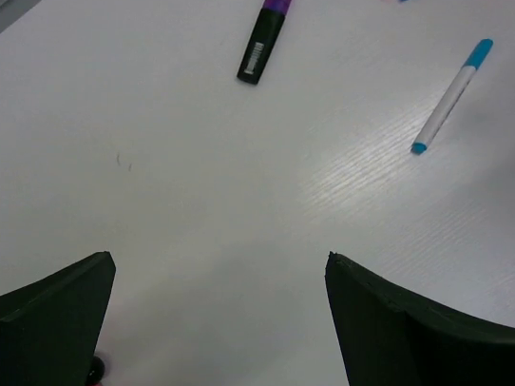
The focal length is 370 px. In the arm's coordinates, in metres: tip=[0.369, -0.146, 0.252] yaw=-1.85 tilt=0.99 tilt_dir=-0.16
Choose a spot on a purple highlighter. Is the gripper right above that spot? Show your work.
Purple highlighter: at (266, 31)
Where the gripper would land: (266, 257)
Error right in the picture ~ 0.007 m
Error up in the picture ~ 0.227 m
Picture right, in the arm's axes = (cos(yaw), sin(yaw)) = (cos(-1.85), sin(-1.85)) = (-0.276, -0.961)
Picture up, in the arm's axes = (-sin(yaw), cos(yaw)) = (0.961, -0.276)
Move = error right * picture right + error up * picture up = 0.007 * (-0.276, -0.961) + 0.227 * (0.961, -0.276) = (0.216, -0.069) m
Goal = tip + move = (0.369, -0.146) + (0.216, -0.069) = (0.585, -0.215) m
Length of the move = sqrt(0.216**2 + (-0.069)**2) = 0.227 m
Lined up (within 0.02 m)? 0.227 >= 0.02, so no
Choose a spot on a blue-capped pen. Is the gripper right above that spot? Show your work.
Blue-capped pen: at (452, 94)
Where the gripper would land: (266, 257)
Error right in the picture ~ 0.183 m
Error up in the picture ~ 0.153 m
Picture right, in the arm's axes = (cos(yaw), sin(yaw)) = (cos(-1.85), sin(-1.85)) = (-0.276, -0.961)
Picture up, in the arm's axes = (-sin(yaw), cos(yaw)) = (0.961, -0.276)
Move = error right * picture right + error up * picture up = 0.183 * (-0.276, -0.961) + 0.153 * (0.961, -0.276) = (0.097, -0.218) m
Goal = tip + move = (0.369, -0.146) + (0.097, -0.218) = (0.466, -0.364) m
Length of the move = sqrt(0.097**2 + (-0.218)**2) = 0.239 m
Lined up (within 0.02 m)? 0.239 >= 0.02, so no
